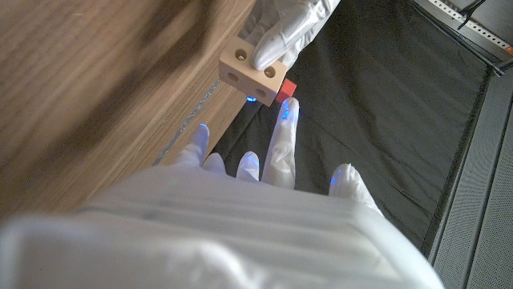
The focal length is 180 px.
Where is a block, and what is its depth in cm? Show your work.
Location: (259, 83)
Edge pixels: (221, 53), (279, 88)
Apparent size = √((279 − 221)² + (88 − 53)²) = 68 px
Actual size ≈ 5.9 cm
Distance from the camera = focal length × actual size ÷ apparent size = 180 × 5.9 ÷ 68 = 15.6 cm
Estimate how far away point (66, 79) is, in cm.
14.8
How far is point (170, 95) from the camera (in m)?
0.27
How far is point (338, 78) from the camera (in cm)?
71.5
